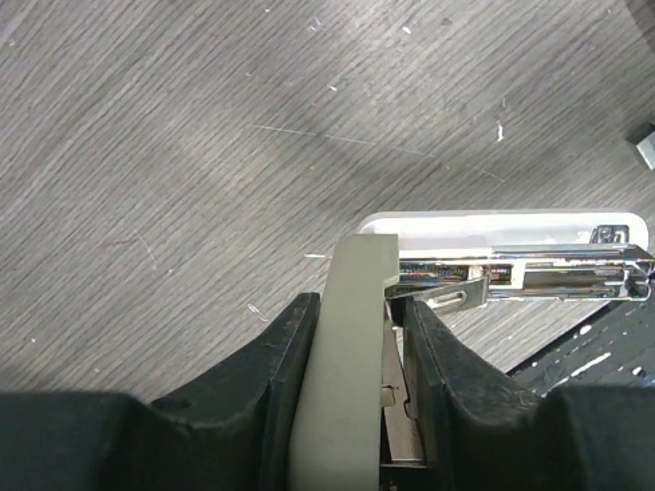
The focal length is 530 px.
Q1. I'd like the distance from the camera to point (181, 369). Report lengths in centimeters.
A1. ~25.9 centimeters

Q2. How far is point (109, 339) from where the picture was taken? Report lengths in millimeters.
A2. ~247 millimeters

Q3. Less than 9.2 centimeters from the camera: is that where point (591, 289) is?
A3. no

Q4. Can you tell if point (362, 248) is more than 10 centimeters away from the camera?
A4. yes

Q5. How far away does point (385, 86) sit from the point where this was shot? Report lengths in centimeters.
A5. ~20.2 centimeters

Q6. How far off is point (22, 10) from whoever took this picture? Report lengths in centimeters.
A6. ~18.3 centimeters

